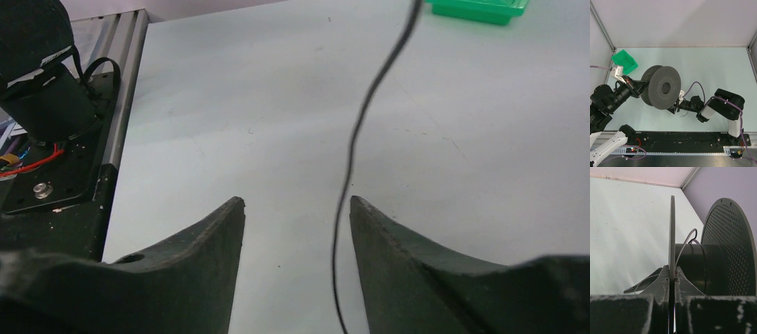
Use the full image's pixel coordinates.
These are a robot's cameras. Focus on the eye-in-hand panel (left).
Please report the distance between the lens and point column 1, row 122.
roughly 33.9 cm
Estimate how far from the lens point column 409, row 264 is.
roughly 7.0 cm
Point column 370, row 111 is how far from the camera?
roughly 31.1 cm
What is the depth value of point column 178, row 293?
roughly 6.7 cm
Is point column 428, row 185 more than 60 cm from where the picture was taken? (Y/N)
N
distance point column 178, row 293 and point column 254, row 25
roughly 46.1 cm
